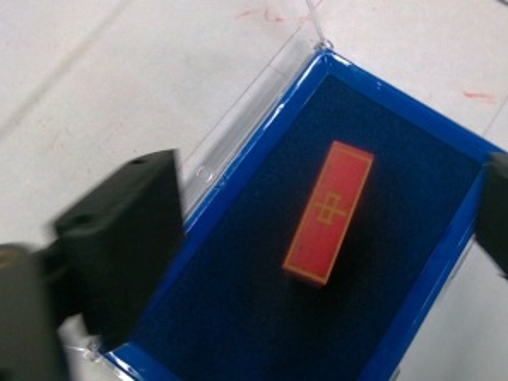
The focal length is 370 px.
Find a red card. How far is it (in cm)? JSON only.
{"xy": [315, 245], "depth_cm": 8.5}
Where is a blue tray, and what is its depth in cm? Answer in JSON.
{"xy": [250, 340], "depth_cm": 11.8}
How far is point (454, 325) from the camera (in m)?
0.132
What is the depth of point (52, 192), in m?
0.145
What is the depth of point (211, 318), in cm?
12.0
